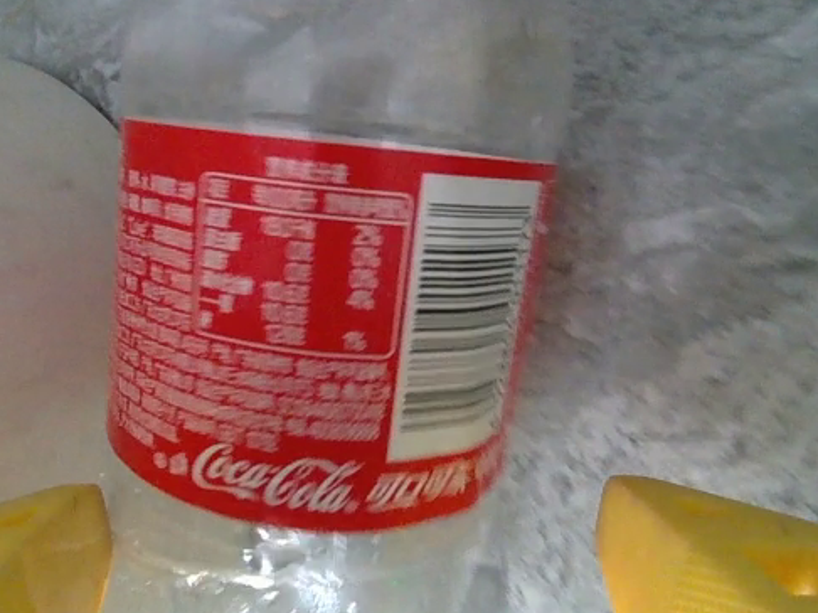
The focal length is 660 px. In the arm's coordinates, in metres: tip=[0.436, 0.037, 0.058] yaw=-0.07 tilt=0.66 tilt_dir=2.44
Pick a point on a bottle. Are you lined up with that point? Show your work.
Bottle: at (263, 526)
Going straight down, the gripper lands at: (356, 514)
Error right in the picture ≈ -0.003 m
Error up in the picture ≈ 0.005 m
Picture right, in the arm's axes = (cos(yaw), sin(yaw)) = (cos(-0.07), sin(-0.07)) = (0.998, -0.070)
Picture up, in the arm's axes = (-sin(yaw), cos(yaw)) = (0.070, 0.998)
Move = error right * picture right + error up * picture up = -0.003 * (0.998, -0.070) + 0.005 * (0.070, 0.998) = (-0.003, 0.005) m
Target = tip + move = (0.436, 0.037) + (-0.003, 0.005) = (0.433, 0.042) m
Distance to move = sqrt((-0.003)^2 + 0.005^2) = 0.006 m
Lined up (within 0.02 m)? 0.006 < 0.02, so yes
